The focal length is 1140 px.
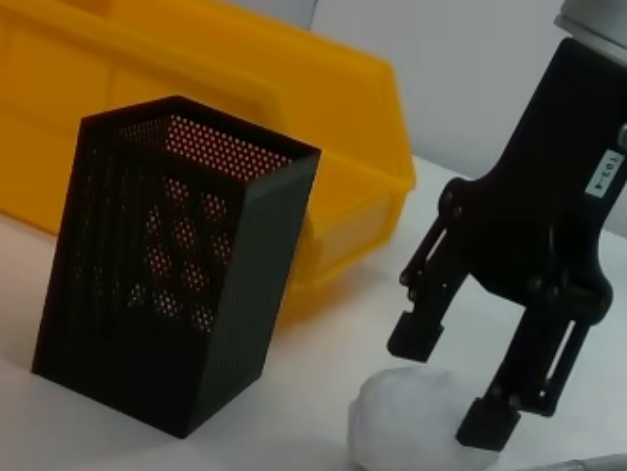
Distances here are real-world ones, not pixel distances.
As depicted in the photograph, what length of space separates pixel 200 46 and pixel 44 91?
12.4cm

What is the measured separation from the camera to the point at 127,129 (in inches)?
18.60

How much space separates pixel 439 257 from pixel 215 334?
9.3cm

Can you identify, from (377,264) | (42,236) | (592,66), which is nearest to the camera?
(592,66)

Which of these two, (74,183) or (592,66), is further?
(74,183)

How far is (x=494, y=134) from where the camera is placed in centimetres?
93.5

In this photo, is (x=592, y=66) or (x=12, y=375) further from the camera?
(x=12, y=375)

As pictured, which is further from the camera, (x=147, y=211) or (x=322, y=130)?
(x=322, y=130)

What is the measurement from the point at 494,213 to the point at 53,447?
0.608 ft

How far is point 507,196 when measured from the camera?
0.401 m

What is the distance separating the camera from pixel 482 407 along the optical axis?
1.404ft

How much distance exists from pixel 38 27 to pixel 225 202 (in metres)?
0.196

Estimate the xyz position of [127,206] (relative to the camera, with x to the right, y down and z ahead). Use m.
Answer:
(-0.071, -0.011, 0.446)

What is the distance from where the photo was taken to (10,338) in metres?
0.510

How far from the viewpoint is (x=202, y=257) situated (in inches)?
17.35

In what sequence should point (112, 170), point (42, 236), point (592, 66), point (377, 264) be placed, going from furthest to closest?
point (377, 264)
point (42, 236)
point (112, 170)
point (592, 66)

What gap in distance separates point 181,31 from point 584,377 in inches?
12.12

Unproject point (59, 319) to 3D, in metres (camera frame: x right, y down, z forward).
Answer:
(-0.101, 0.033, 0.473)

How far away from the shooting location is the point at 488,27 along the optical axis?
916mm

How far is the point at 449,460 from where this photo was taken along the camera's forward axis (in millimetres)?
447

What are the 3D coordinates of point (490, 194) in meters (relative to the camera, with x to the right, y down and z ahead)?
(0.063, -0.014, 0.405)

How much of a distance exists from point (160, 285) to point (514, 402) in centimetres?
14.2

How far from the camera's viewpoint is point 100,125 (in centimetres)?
44.8
